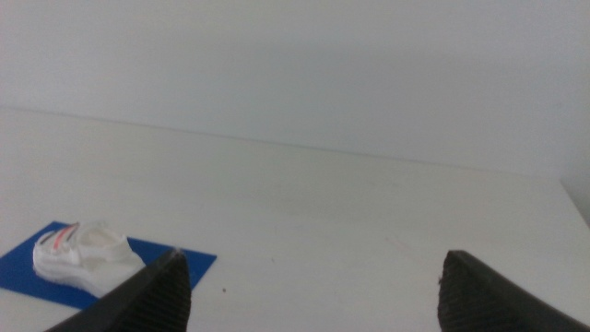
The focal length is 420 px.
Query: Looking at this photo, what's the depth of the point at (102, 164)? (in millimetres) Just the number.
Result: 560
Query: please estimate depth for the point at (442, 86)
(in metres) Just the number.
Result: 0.605
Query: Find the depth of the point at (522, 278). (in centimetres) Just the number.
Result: 42.1
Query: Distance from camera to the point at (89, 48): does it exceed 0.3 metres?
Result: Yep
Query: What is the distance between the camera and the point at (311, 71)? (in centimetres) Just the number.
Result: 63.4
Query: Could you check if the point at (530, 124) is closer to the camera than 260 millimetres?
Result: Nope
